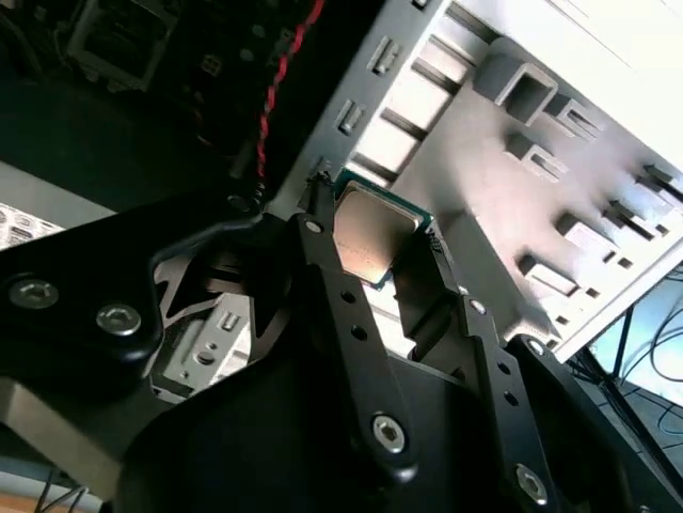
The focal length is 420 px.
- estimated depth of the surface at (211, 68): 27.4 centimetres
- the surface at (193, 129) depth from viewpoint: 29.0 centimetres
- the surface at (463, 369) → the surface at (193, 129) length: 25.7 centimetres
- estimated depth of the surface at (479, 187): 33.9 centimetres
